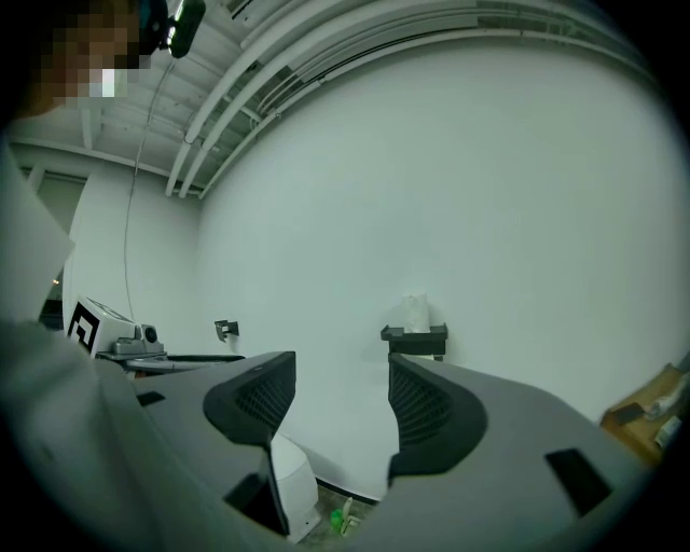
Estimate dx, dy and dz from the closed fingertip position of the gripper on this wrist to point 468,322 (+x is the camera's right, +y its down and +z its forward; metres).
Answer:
(0.372, 0.098, 0.292)

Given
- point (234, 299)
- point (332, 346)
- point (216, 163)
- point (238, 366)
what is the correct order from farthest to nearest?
point (216, 163) > point (234, 299) > point (332, 346) > point (238, 366)

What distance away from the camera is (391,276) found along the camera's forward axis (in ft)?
1.715

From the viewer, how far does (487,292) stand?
37.8cm

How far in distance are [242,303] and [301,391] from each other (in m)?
0.664

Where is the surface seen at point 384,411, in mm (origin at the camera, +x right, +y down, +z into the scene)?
(149, 514, 482)

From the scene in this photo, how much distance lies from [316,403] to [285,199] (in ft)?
3.405

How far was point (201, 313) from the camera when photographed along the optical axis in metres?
1.468

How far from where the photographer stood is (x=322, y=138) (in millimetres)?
737

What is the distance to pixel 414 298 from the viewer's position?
40.8 centimetres

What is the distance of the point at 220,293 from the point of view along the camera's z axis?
1165mm

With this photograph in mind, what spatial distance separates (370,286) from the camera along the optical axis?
55.5 cm

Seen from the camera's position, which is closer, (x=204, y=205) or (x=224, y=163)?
(x=224, y=163)

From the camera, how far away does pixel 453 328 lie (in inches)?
16.44

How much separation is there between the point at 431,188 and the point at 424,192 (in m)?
0.030

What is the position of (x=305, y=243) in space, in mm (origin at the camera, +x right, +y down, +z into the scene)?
(-172, -129, 716)

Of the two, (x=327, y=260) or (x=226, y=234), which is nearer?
(x=327, y=260)

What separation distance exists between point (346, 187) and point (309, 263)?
36.0cm

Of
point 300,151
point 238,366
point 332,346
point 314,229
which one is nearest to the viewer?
point 238,366

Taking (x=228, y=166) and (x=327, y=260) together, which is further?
(x=228, y=166)

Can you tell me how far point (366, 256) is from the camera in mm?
571

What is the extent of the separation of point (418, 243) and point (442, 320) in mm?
251

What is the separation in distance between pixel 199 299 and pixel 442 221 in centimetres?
227.8

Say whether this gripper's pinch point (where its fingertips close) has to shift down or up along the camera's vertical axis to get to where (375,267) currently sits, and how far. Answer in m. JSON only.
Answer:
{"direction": "up", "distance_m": 0.066}

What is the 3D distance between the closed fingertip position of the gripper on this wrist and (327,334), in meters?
0.556

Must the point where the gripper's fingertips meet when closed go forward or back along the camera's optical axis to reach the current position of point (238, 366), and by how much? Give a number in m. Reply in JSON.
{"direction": "back", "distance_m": 0.046}

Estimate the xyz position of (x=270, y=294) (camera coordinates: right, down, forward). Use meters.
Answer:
(-0.391, 0.123, 0.814)
